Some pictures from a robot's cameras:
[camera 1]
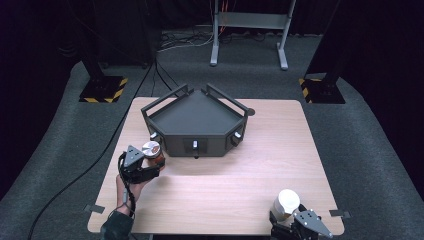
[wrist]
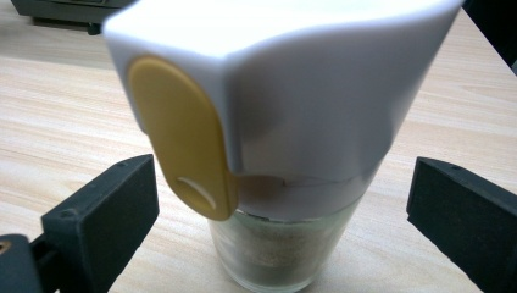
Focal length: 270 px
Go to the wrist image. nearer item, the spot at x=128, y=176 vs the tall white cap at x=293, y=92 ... The tall white cap at x=293, y=92.
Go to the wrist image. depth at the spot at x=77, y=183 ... 18.9 cm.
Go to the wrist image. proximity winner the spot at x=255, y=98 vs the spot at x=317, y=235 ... The spot at x=255, y=98.
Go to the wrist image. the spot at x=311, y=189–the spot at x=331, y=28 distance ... 3.7 cm.
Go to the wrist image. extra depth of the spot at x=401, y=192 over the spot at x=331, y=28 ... 14.9 cm.
